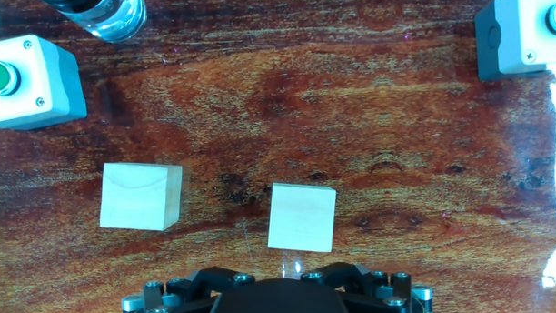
Question: Find the distance between pixel [555, 278] and the camera. Report lengths in cm.
Answer: about 44.1 centimeters

Question: Give me the depth of pixel [531, 250]. Report lengths in cm.
Answer: about 44.1 centimeters

Question: Could you estimate how far the green button box is from the camera, in cm? Answer "missing" if you can't see it.
Answer: about 36.3 centimeters

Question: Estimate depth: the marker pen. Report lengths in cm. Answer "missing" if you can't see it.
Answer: missing

